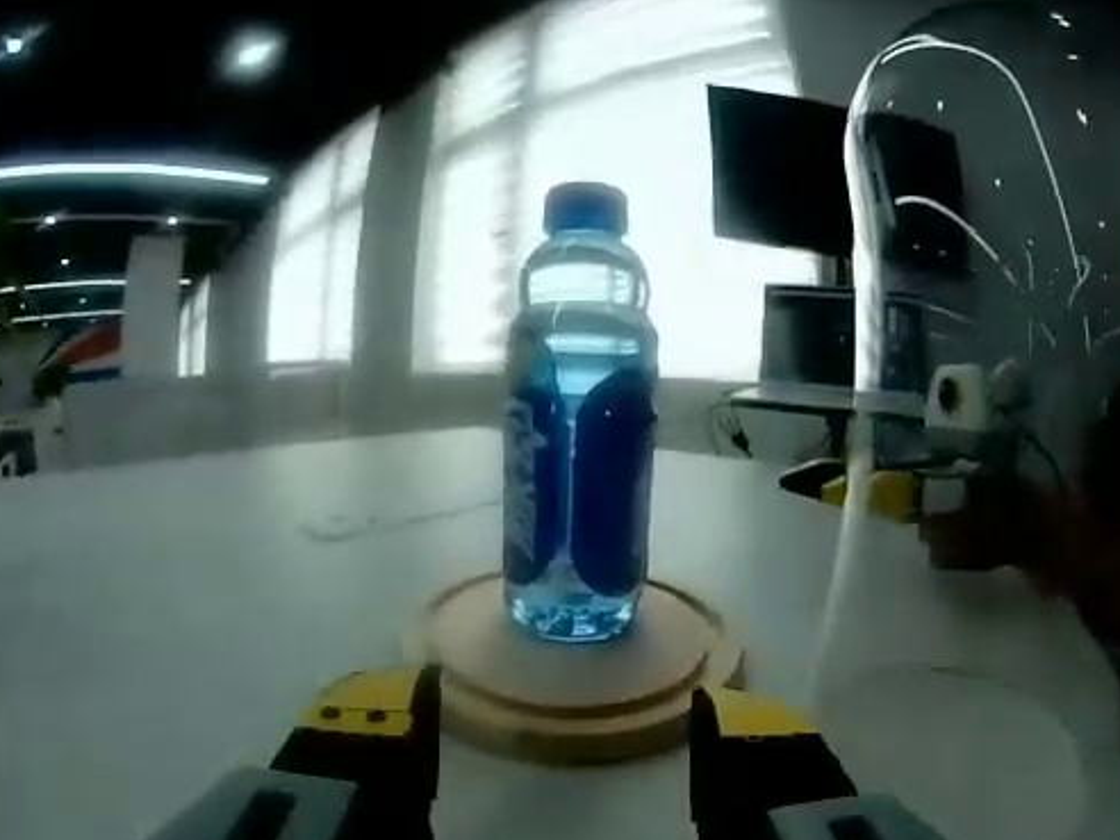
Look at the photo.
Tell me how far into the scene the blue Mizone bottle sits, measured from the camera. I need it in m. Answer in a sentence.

It's about 0.188 m away.

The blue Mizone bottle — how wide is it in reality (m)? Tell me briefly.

0.064 m or so.

